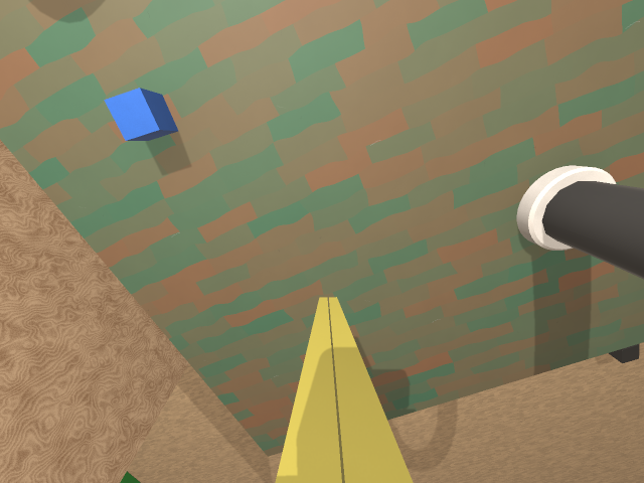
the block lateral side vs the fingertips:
Left
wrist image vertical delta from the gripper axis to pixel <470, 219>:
0.02 meters up
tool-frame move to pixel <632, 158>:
0.32 meters to the right / 0.09 meters up / 0.12 meters forward
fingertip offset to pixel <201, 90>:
0.11 meters to the left / 0.15 meters up / 0.13 meters forward
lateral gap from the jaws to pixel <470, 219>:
0.17 meters to the right
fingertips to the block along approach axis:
0.09 meters
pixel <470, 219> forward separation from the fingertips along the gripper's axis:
0.13 meters
